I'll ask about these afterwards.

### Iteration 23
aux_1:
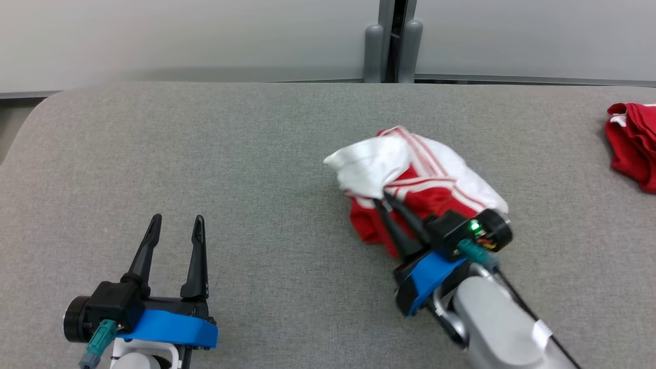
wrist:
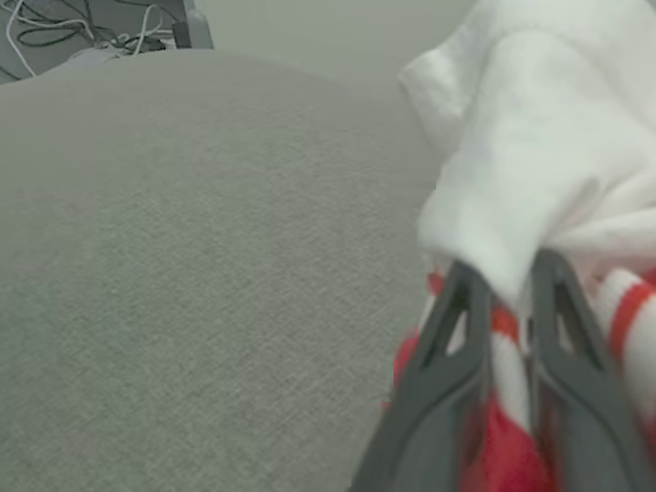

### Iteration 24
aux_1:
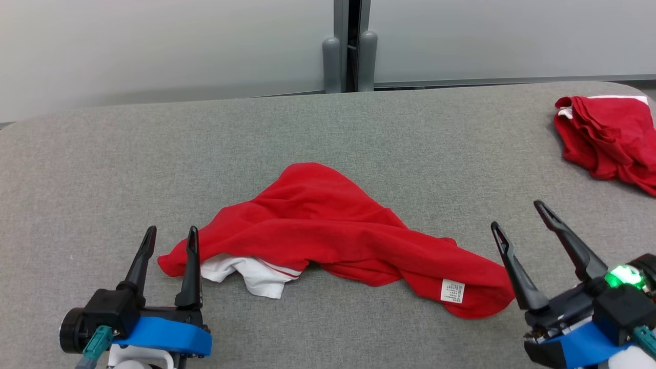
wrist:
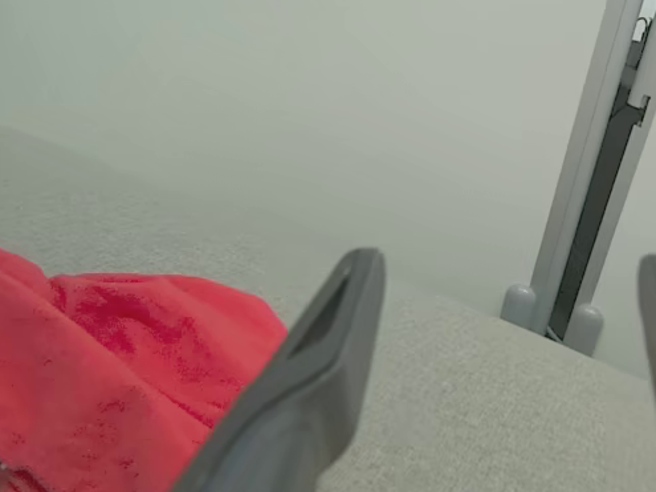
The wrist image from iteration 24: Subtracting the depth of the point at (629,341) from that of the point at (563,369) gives -0.307 m.
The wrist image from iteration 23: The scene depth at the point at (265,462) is 0.208 m.
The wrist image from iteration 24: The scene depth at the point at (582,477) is 0.294 m.
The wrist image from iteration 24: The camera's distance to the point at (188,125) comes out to 0.992 m.
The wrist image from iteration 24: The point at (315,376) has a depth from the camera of 0.082 m.
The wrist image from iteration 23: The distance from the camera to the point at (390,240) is 0.303 m.
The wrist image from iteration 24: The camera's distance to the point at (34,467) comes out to 0.237 m.
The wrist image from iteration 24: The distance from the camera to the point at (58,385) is 0.252 m.
